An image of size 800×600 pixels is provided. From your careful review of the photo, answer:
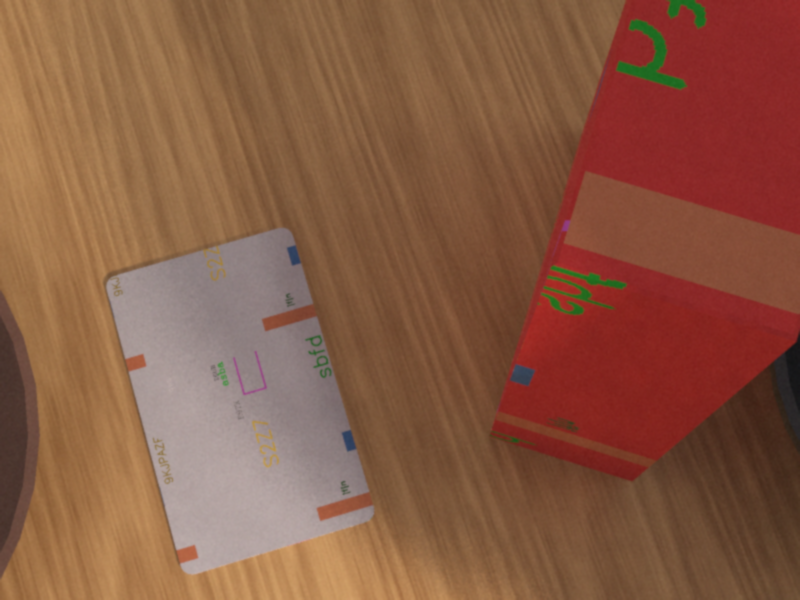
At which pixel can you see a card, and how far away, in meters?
(238,401), 0.432 meters

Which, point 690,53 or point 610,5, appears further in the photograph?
point 610,5

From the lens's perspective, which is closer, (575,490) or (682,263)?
(682,263)

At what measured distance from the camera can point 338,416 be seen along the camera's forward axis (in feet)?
1.415

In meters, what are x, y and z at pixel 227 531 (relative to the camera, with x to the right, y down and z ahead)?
(-0.046, 0.062, 0.424)

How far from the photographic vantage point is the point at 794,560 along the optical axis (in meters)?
0.423

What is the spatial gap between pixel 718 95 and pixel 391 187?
0.197 metres

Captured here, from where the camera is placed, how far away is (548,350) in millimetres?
309

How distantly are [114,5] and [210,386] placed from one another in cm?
11.7

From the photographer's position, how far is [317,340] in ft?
1.432

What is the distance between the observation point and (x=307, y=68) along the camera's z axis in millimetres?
456

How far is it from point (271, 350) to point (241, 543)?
0.175 feet

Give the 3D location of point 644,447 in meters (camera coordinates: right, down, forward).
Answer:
(0.058, 0.035, 0.375)

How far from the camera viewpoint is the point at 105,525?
1.395 ft

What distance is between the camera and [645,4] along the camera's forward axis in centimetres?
26.2

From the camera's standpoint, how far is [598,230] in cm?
25.3

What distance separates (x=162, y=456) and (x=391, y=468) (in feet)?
0.205
